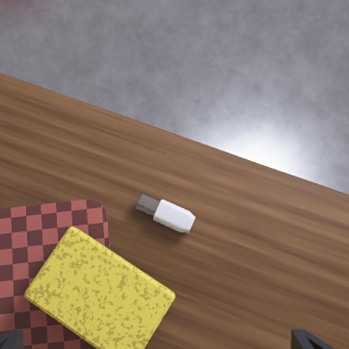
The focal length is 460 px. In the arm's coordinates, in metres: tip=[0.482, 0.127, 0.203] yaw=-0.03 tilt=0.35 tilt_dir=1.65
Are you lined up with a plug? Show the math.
Plug: pixel (166, 213)
Where the gripper would land: (166, 310)
Gap right in the picture ≈ 0.000 m
Gap up in the picture ≈ 0.066 m
Picture right, in the arm's axes = (cos(yaw), sin(yaw)) = (cos(-0.03), sin(-0.03)) = (1.000, -0.030)
Picture up, in the arm's axes = (-sin(yaw), cos(yaw)) = (0.030, 1.000)
Move = gap right × picture right + gap up × picture up = 0.000 × (1.000, -0.030) + 0.066 × (0.030, 1.000) = (0.002, 0.066) m
Goal = tip + move = (0.482, 0.127) + (0.002, 0.066) = (0.484, 0.193) m
Distance to move = √(0.002² + 0.066²) = 0.066 m
Lined up (within 0.02 m)? 0.066 ≥ 0.02, so no
